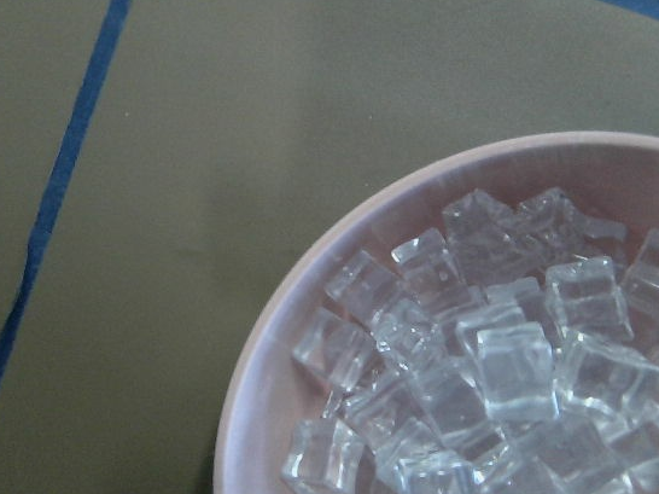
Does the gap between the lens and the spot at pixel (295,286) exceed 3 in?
Yes
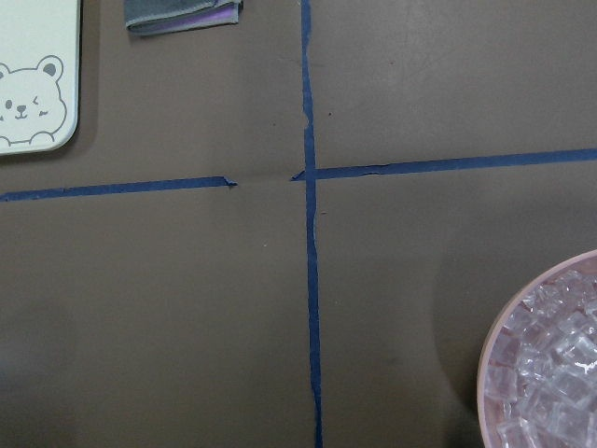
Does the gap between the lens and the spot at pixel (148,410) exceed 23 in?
No
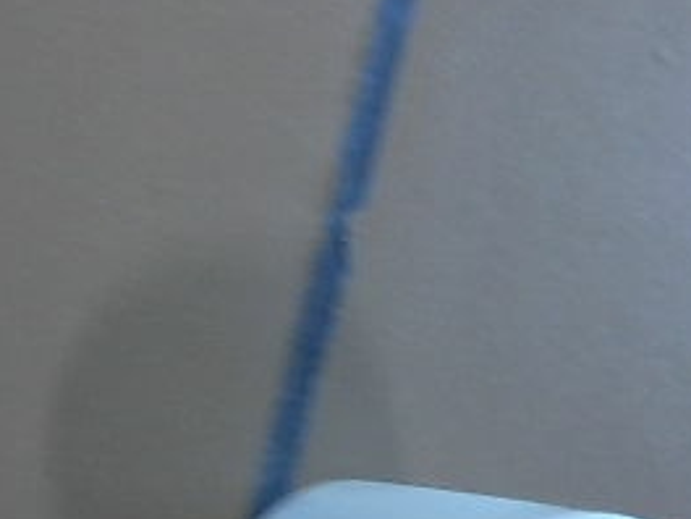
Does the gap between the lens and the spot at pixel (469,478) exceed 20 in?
No
